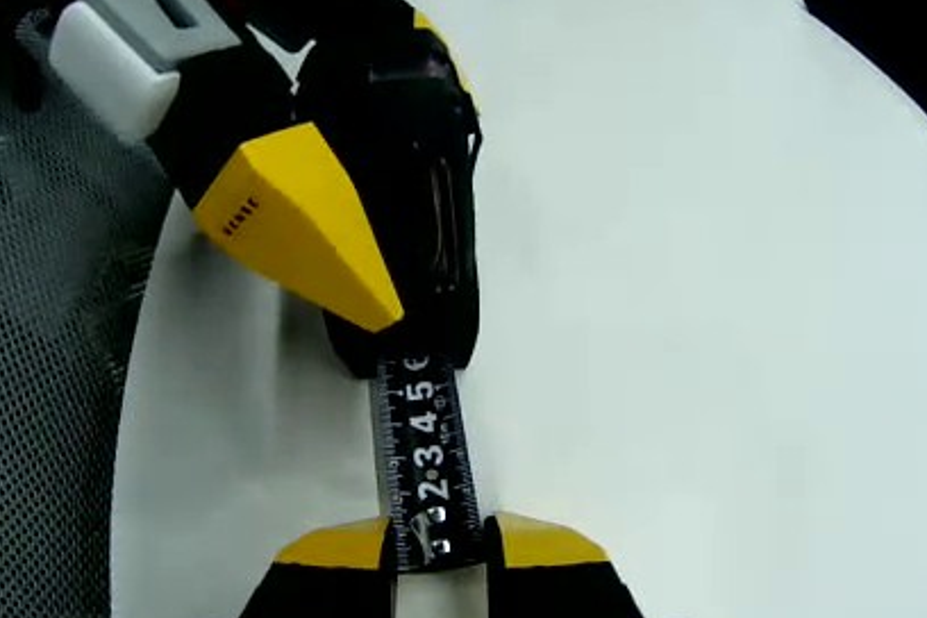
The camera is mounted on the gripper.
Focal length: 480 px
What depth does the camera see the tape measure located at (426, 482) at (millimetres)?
120
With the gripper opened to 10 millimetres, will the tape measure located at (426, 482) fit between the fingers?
No.
